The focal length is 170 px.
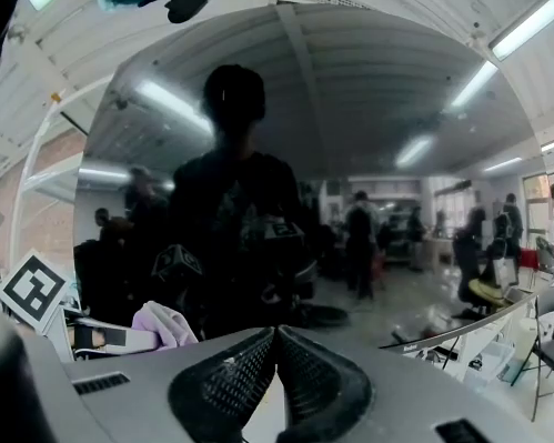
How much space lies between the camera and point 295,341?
8.1cm

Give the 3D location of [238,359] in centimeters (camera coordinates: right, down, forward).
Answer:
(-1.9, 6.5, 6.3)

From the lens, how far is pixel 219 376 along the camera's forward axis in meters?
0.051

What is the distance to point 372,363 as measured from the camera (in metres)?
0.049

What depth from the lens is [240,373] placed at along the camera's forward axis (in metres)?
0.063

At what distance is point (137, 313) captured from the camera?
0.167 meters

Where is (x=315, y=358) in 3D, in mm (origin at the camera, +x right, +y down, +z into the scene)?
(19, 64, 63)

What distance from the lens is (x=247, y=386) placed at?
6.4 cm

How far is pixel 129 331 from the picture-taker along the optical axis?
0.133 metres

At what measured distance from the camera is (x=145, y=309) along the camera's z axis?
0.173m

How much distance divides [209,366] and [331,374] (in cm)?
5.2

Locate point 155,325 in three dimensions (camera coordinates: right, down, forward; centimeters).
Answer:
(-15.6, 12.8, 16.1)

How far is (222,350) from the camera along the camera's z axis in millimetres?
62
